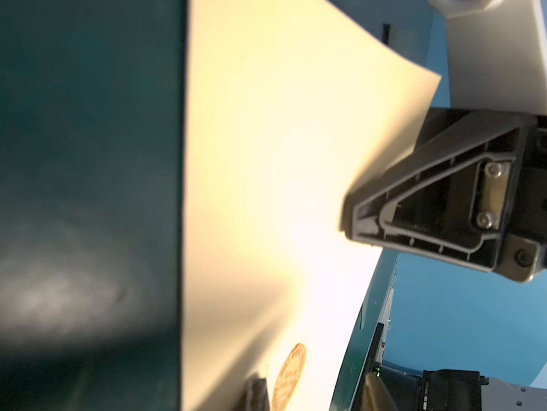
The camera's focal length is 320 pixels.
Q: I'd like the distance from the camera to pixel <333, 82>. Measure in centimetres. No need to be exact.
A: 9 cm
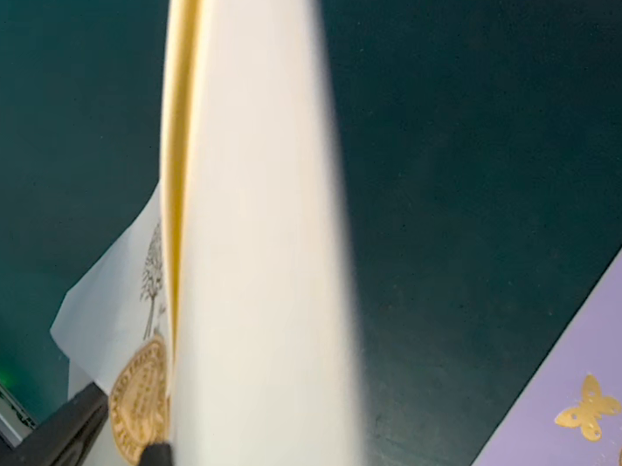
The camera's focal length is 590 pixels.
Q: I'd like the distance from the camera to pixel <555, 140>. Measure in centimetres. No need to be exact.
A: 32 cm
